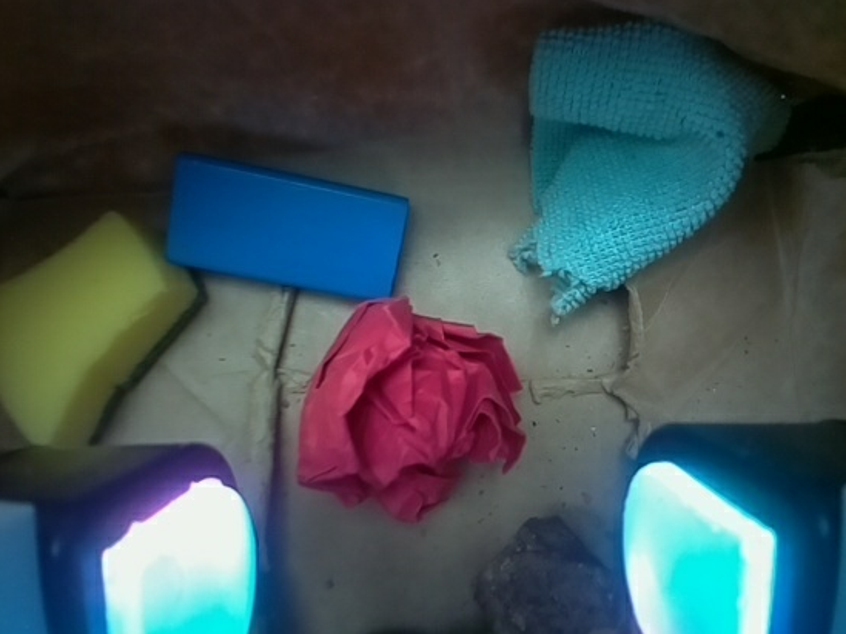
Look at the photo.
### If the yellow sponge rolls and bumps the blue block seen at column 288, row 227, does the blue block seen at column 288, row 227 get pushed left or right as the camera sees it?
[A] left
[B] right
B

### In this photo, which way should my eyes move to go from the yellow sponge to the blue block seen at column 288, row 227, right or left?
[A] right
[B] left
A

